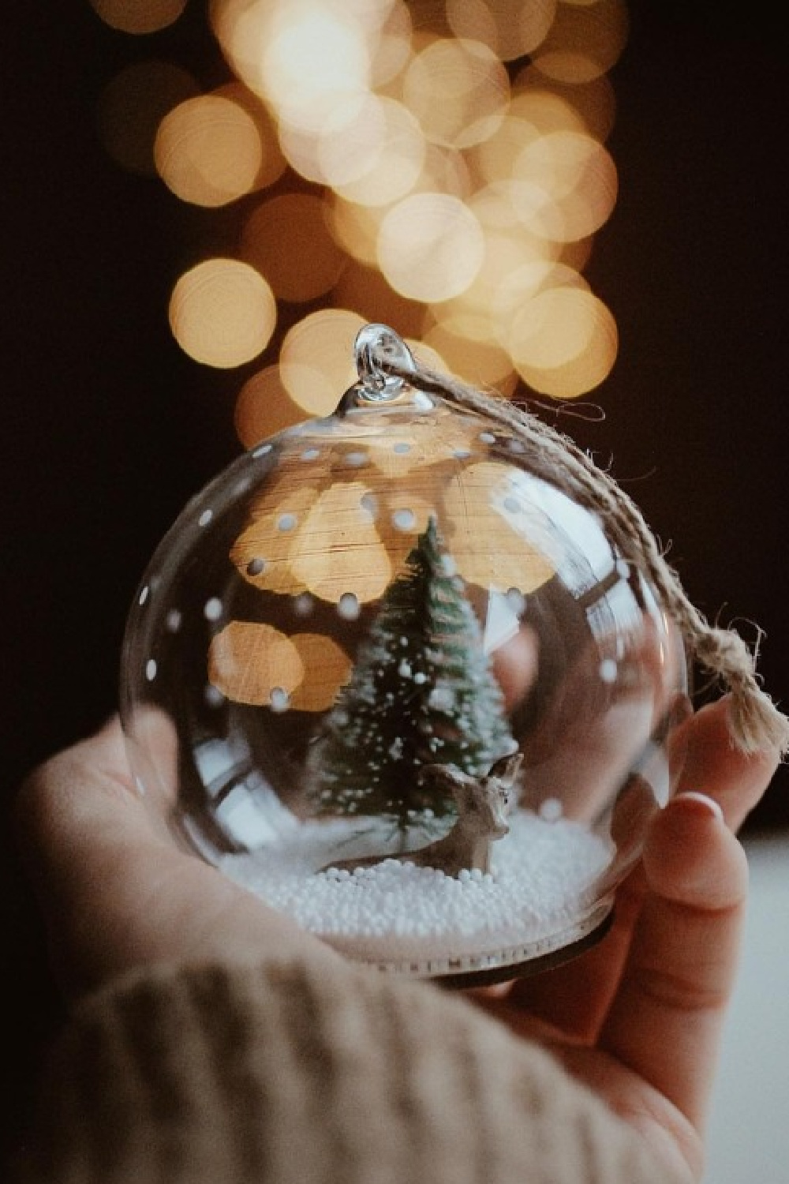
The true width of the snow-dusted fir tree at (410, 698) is 2.4 centimetres.
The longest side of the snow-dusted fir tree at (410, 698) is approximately 4.2 centimetres.
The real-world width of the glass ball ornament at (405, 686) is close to 8.3 centimetres.
